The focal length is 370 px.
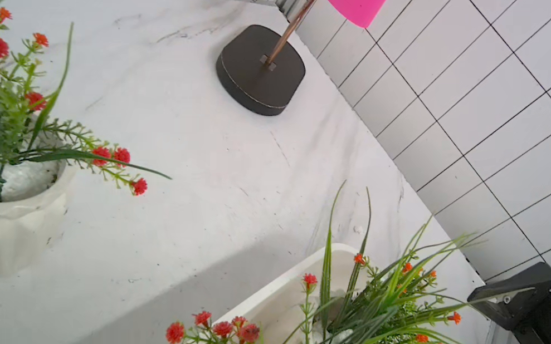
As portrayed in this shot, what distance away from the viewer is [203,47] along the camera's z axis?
56.2cm

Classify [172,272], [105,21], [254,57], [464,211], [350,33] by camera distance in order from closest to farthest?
[172,272]
[105,21]
[254,57]
[464,211]
[350,33]

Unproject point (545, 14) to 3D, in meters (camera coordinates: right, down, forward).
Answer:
(0.437, -0.238, 0.597)

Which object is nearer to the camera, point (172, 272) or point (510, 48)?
point (172, 272)

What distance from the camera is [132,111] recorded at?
16.40 inches

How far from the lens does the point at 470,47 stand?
66.8 centimetres

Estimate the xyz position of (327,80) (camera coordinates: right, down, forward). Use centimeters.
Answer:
(10.6, -16.7, 75.3)

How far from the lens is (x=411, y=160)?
768mm

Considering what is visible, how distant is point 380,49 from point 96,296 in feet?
2.20

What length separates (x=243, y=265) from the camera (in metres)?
0.38

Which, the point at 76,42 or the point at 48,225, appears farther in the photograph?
the point at 76,42

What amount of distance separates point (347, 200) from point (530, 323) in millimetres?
290

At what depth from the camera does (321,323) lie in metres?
0.30

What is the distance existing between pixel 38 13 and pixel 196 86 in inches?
6.88

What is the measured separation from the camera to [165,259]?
33.7cm

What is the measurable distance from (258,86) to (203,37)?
0.11 meters

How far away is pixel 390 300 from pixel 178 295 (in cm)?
17.9

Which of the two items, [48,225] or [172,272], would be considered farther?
[172,272]

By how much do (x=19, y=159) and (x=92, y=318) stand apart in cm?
12.9

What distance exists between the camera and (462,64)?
0.68 m

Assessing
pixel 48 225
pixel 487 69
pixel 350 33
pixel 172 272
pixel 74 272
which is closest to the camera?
pixel 48 225

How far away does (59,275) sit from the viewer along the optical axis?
0.28m

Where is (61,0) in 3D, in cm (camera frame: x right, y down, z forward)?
(-23.6, -17.7, 44.8)
